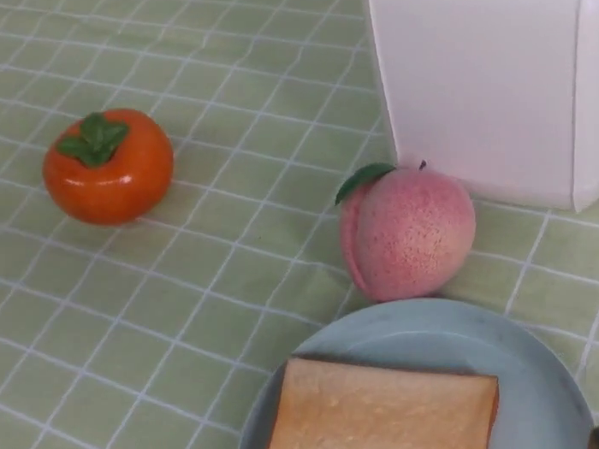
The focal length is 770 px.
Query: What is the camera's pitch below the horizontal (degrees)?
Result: 46 degrees
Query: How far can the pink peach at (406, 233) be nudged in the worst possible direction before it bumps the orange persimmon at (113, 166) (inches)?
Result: 6.4 in
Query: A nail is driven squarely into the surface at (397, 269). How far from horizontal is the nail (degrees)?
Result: 17 degrees
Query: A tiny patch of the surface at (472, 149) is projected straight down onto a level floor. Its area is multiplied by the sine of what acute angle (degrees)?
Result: 4 degrees
